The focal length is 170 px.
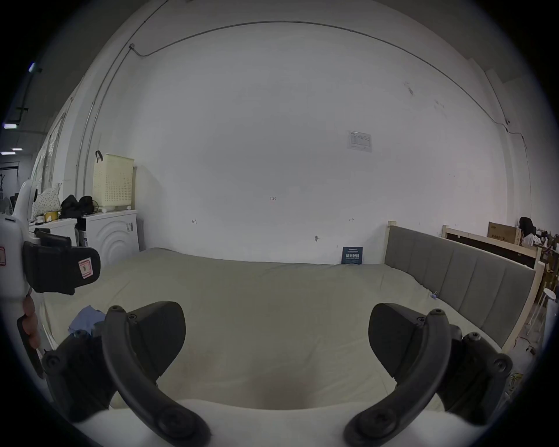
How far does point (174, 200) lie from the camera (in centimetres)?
121.7

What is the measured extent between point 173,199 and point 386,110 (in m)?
2.064

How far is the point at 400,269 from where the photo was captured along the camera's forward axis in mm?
894

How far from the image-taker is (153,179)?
1.198m

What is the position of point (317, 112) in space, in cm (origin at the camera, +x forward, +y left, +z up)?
(110.3, -29.9, 88.3)

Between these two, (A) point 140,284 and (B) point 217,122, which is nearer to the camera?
(A) point 140,284

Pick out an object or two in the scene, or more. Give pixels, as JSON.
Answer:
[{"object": "crumpled blue garment", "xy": [83, 319]}, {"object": "grey padded headboard", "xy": [460, 272]}, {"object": "cream basket", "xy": [112, 182]}]

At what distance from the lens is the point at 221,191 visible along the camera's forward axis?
1.198m

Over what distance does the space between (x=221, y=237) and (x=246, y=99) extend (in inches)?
45.65

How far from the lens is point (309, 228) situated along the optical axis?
121.5cm

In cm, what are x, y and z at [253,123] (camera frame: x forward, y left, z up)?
(112.6, 20.3, 77.8)

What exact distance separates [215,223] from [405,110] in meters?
2.079

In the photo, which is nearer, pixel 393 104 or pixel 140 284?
pixel 140 284

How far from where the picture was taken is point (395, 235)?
1031 millimetres

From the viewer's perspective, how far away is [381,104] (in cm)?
106.3

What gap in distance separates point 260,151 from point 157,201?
1.014 metres

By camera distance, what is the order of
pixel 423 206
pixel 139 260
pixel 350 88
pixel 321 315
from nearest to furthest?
1. pixel 321 315
2. pixel 139 260
3. pixel 350 88
4. pixel 423 206

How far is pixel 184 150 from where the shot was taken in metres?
1.160
